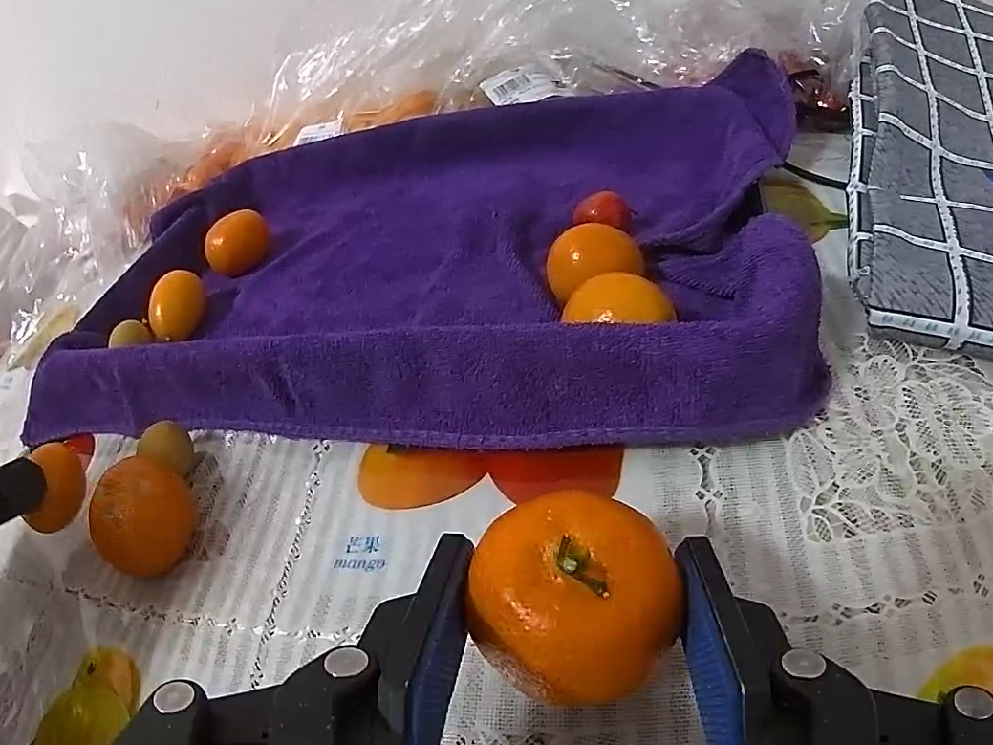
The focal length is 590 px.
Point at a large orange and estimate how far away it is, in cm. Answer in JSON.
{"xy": [575, 598], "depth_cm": 9.6}
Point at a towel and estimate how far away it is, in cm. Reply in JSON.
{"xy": [396, 314], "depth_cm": 22.8}
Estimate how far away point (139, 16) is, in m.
0.36
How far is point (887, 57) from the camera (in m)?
0.23
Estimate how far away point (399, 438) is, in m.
0.18
